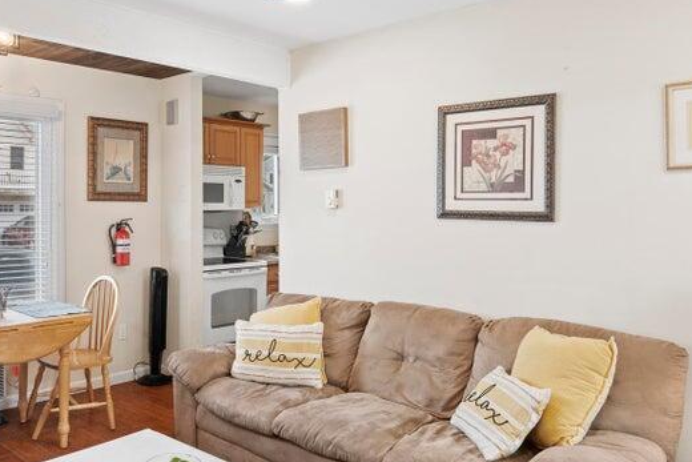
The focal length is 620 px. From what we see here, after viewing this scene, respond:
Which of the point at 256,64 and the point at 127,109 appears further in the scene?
the point at 127,109

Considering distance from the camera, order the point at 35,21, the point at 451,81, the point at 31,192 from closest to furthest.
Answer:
the point at 35,21
the point at 451,81
the point at 31,192

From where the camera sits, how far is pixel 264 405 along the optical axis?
9.26ft

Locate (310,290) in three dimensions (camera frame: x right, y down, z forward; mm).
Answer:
(-239, 374, 3925)

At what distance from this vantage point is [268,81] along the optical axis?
150 inches

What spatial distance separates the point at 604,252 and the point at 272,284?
10.7 feet

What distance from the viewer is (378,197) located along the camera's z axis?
3.58m

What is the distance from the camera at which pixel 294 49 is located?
3913mm

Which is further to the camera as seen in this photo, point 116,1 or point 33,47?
point 33,47

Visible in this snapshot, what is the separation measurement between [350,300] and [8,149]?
8.09 ft

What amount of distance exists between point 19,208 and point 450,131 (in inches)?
112

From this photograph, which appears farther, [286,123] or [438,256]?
[286,123]

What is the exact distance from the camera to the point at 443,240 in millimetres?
3347

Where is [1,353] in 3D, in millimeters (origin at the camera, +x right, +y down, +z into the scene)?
(-1793, 641, 3009)

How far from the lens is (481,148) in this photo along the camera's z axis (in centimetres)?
321

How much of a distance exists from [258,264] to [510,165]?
265 cm

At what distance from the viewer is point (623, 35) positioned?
2.83 metres

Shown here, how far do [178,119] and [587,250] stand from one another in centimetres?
301

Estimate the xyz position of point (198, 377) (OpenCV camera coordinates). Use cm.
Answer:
(-75, 74, 309)

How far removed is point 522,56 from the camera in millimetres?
3102

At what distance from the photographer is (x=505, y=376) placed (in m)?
2.64

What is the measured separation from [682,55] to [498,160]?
819mm

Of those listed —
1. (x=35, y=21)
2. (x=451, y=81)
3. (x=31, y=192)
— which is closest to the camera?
(x=35, y=21)
